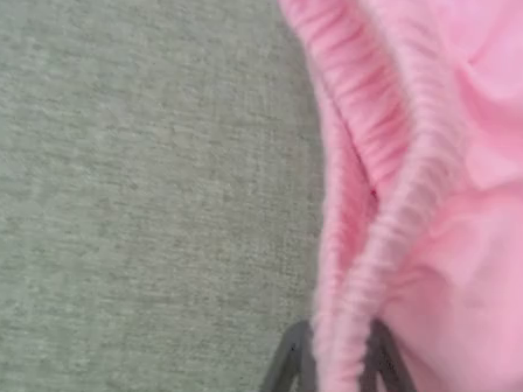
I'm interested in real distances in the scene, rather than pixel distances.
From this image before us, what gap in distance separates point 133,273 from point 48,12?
2.71 inches

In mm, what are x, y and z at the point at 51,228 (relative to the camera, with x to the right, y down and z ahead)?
(-42, 7, 125)

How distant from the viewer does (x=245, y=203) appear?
133mm

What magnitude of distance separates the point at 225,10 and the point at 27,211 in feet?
0.240

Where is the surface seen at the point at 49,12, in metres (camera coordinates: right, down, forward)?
(-0.049, -0.043, 0.150)

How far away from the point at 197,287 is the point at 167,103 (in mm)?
45

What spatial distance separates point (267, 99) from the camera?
0.486 feet

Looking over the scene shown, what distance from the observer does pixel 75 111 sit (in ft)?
0.450

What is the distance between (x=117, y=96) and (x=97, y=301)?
0.158 ft

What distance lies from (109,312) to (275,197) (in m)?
0.043

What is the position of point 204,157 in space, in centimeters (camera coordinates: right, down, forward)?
(-1.3, -0.9, 13.7)

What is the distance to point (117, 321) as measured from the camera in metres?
0.119

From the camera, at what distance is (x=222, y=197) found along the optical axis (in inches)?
5.24

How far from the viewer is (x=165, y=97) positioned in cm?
14.3

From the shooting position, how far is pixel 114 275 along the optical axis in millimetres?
122

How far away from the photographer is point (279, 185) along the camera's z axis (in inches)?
5.38

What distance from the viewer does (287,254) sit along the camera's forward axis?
130 millimetres

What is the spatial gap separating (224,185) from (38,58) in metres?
0.051
